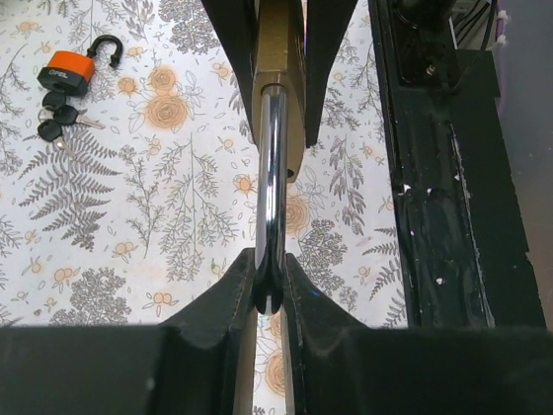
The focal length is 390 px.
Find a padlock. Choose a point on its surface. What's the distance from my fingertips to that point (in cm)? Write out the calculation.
Where the fingertips would meet: at (269, 260), depth ≈ 14.9 cm
Padlock: at (68, 73), depth ≈ 39.7 cm
Forward = object depth - fingertip depth = 39.7 - 14.9 = 24.8 cm
Right of the fingertips ≈ -21.0 cm
Down from the fingertips ≈ -16.2 cm
Distance = √(forward² + right² + down²) = √(24.8² + (-21.0)² + (-16.2)²) = 36.3 cm
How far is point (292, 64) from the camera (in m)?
0.119
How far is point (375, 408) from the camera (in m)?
0.031
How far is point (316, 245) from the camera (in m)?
0.377
